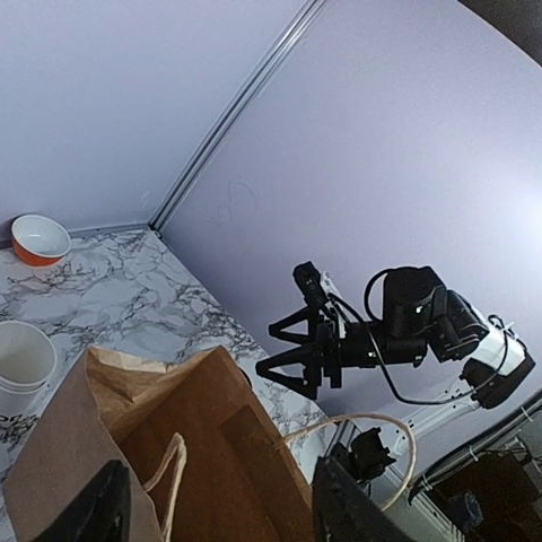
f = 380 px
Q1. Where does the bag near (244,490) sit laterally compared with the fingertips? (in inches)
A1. 0.8 in to the right

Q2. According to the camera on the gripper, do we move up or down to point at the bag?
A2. down

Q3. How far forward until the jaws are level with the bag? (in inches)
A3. 4.3 in

